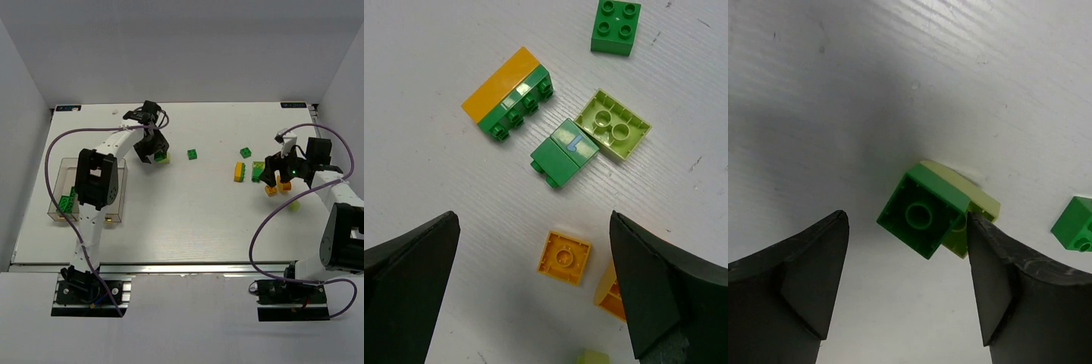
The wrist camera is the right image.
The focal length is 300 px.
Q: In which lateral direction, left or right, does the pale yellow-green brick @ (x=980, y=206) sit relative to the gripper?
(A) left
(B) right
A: (B) right
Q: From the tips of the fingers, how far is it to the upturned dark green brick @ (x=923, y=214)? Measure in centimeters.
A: 1.3 centimeters
